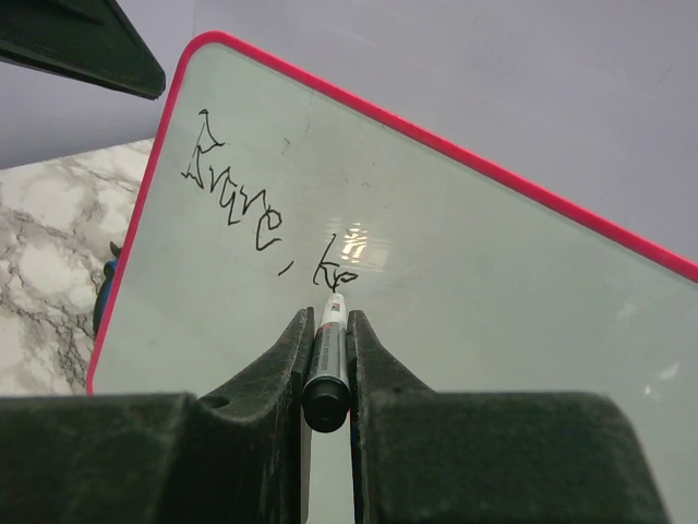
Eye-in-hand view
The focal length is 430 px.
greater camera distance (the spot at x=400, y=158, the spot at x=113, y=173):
The spot at x=113, y=173
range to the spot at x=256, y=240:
9.2 inches
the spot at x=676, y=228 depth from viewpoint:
18.8 inches
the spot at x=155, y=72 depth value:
8.2 inches
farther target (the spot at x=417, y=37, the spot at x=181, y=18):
The spot at x=181, y=18
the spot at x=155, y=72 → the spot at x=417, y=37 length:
16.7 inches
